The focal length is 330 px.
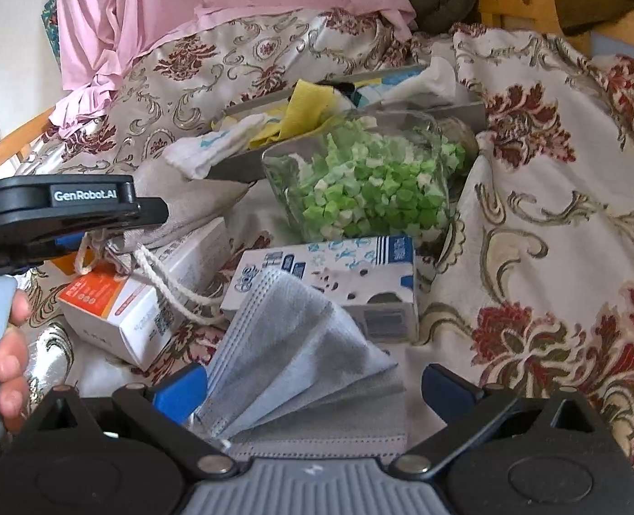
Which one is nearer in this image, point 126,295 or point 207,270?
point 126,295

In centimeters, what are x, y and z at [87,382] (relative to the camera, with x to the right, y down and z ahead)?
(-15.4, 7.9, 17.5)

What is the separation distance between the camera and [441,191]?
0.689 feet

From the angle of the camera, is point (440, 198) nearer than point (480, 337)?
No

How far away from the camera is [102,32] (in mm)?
794

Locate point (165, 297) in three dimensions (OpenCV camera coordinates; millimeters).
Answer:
(-96, 24, 197)

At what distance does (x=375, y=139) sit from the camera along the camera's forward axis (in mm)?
254

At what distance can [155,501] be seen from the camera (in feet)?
0.128

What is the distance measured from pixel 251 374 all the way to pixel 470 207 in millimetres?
170

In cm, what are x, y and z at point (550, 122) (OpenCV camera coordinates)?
(23.9, -14.6, 26.7)

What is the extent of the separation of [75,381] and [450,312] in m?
0.246

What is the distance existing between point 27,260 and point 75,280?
47mm

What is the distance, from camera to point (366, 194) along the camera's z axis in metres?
0.218

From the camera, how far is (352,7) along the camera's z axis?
0.640 metres

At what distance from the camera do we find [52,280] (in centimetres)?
28.8

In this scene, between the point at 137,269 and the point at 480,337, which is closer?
the point at 480,337

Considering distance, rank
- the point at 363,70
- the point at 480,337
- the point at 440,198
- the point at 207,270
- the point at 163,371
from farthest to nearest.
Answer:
1. the point at 363,70
2. the point at 207,270
3. the point at 440,198
4. the point at 163,371
5. the point at 480,337

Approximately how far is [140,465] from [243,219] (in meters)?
0.268

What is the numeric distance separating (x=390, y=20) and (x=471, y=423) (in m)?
0.800

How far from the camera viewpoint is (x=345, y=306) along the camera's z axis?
171mm

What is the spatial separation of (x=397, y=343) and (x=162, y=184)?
0.743ft

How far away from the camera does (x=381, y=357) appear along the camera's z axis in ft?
0.501

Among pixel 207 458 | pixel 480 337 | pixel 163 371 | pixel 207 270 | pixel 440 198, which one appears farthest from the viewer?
pixel 207 270
